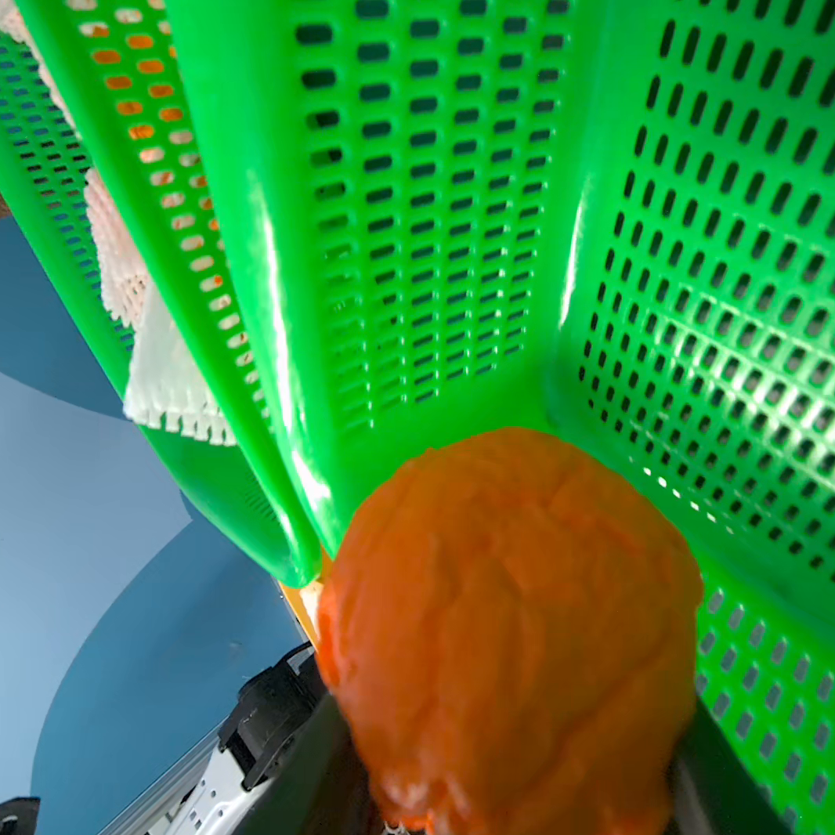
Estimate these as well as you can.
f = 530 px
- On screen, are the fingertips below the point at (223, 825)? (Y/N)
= N
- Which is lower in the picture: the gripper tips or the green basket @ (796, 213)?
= the gripper tips
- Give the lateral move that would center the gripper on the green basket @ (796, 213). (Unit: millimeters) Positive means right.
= +69
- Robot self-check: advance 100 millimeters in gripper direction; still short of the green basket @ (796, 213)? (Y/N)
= N
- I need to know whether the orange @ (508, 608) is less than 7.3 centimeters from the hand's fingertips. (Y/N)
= Y
